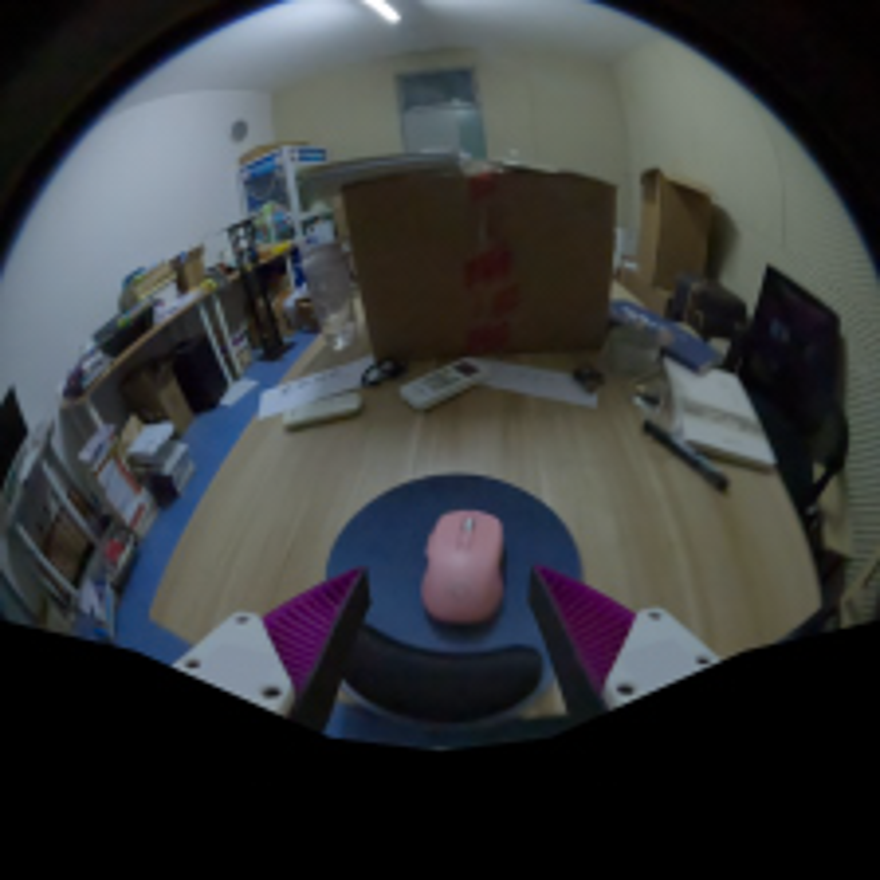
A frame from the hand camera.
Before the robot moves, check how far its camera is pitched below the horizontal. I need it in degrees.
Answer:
41
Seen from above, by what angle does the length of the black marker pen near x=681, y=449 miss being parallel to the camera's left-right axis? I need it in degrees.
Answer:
58
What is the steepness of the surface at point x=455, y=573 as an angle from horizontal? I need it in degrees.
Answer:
4
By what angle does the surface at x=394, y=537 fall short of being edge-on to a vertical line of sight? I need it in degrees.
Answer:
89
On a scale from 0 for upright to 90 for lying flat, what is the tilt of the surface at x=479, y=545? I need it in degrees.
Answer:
72
